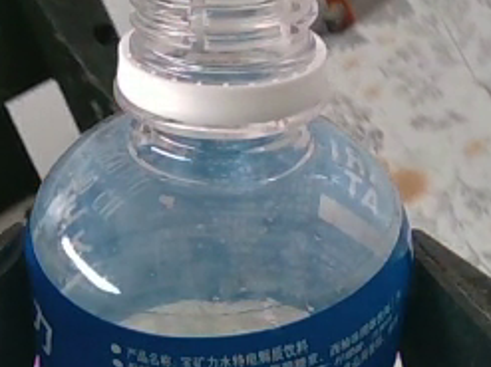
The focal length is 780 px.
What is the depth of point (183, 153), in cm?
11.5
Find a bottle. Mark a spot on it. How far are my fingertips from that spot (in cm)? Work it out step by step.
Where the fingertips would meet: pixel (219, 244), depth ~ 14.9 cm
Bottle: pixel (217, 241), depth ~ 11.0 cm
Ahead = object depth - fingertip depth = 11.0 - 14.9 = -3.9 cm
Right of the fingertips ~ 0.0 cm
Down from the fingertips ~ -0.5 cm
Straight-line distance = sqrt(ahead**2 + right**2 + down**2) = sqrt((-3.9)**2 + 0.0**2 + (-0.5)**2) = 3.9 cm
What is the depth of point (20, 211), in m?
0.27
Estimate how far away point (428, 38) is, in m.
0.80
